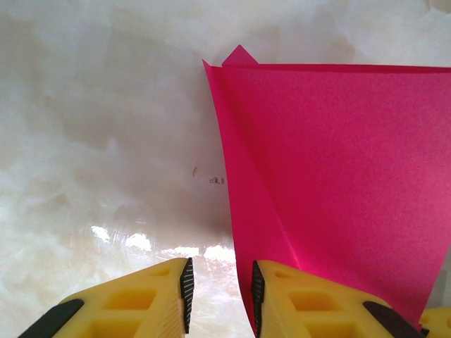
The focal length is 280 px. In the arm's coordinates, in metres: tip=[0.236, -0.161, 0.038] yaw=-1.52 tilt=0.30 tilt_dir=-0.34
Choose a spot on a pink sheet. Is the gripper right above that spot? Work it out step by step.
Pink sheet: pixel (337, 149)
Spot straight below the gripper: (215, 237)
Offset right in the picture ≈ 0.051 m
Offset up in the picture ≈ 0.038 m
Picture right, in the arm's axes = (cos(yaw), sin(yaw)) = (cos(-1.52), sin(-1.52)) = (0.051, -0.999)
Picture up, in the arm's axes = (-sin(yaw), cos(yaw)) = (0.999, 0.051)
Move = offset right × picture right + offset up × picture up = 0.051 × (0.051, -0.999) + 0.038 × (0.999, 0.051) = (0.041, -0.049) m
Target = tip + move = (0.236, -0.161) + (0.041, -0.049) = (0.277, -0.210) m
Distance to move = √(0.041² + (-0.049)²) = 0.064 m
Lined up (within 0.02 m)? 0.064 ≥ 0.02, so no
